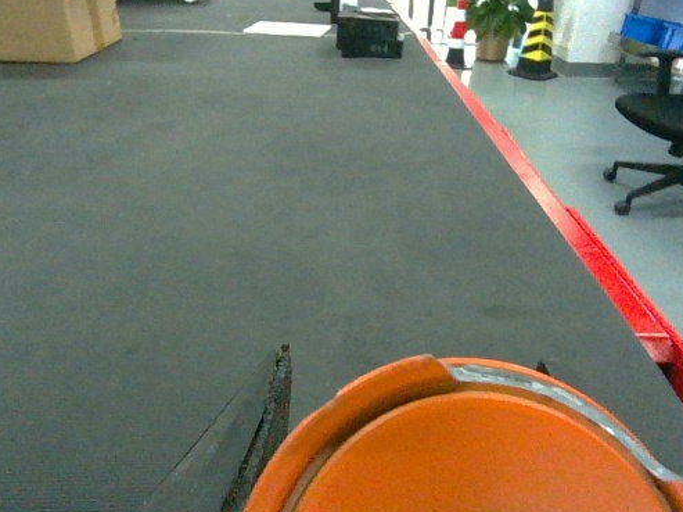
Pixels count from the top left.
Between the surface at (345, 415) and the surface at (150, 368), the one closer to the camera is the surface at (345, 415).
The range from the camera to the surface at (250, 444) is 7.3 cm.
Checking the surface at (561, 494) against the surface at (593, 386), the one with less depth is the surface at (561, 494).
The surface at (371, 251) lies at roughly 55.7 cm from the camera.
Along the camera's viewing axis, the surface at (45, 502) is 32.3 cm out.
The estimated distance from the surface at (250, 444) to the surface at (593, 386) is 40.0 cm.
